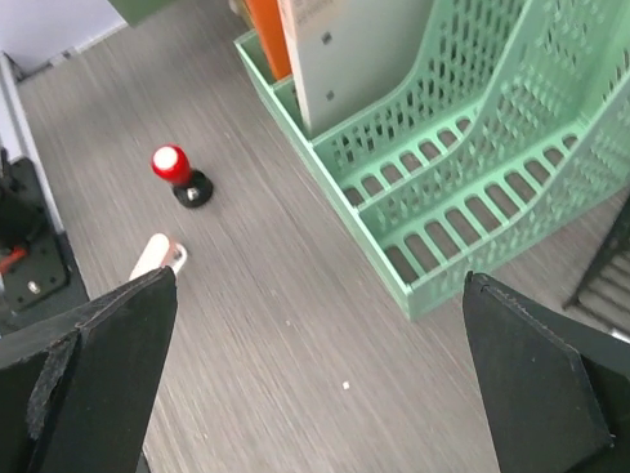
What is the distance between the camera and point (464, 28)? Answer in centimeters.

43.2

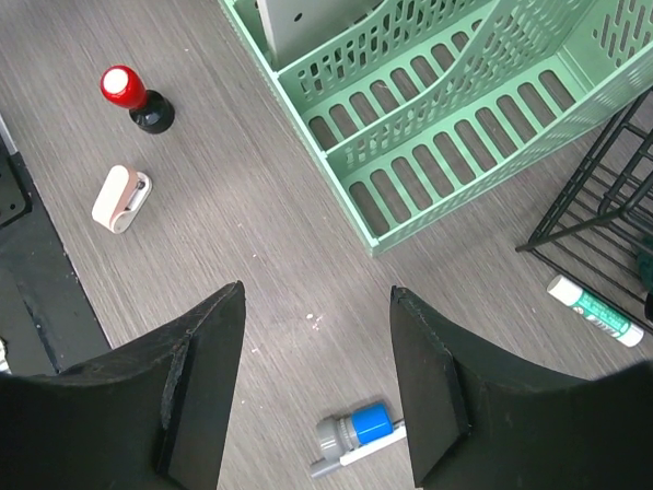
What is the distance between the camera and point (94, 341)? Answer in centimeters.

42.6

